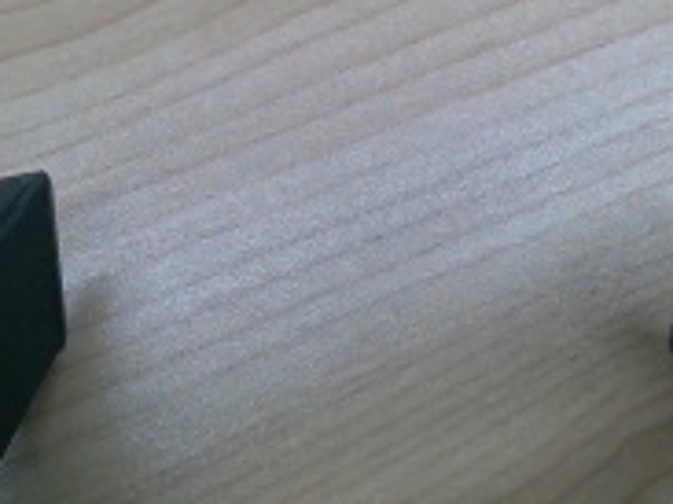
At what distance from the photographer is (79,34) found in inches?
4.65

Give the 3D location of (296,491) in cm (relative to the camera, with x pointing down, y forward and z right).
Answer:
(2.7, 9.5, -0.5)

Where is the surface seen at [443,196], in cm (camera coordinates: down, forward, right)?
(-0.8, 11.2, 1.5)

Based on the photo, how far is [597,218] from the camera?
112 millimetres

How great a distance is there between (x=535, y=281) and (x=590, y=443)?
0.021 meters

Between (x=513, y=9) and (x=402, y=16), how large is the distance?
0.018m

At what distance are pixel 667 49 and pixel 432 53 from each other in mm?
37

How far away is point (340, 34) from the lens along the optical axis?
12.1 cm

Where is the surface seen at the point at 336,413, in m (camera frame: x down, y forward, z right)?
(0.019, 0.099, 0.000)

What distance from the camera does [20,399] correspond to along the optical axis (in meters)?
0.078

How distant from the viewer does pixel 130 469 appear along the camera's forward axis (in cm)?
9.5

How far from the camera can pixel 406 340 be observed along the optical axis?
103mm

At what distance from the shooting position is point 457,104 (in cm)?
11.8

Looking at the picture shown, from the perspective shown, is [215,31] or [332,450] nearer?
[332,450]

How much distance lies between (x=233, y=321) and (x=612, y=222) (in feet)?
0.175

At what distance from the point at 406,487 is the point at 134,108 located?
0.064 metres

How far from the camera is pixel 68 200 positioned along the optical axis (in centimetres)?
10.7

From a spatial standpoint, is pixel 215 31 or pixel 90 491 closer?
pixel 90 491

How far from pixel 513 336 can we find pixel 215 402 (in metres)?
0.038

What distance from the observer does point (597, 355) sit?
10.4 cm
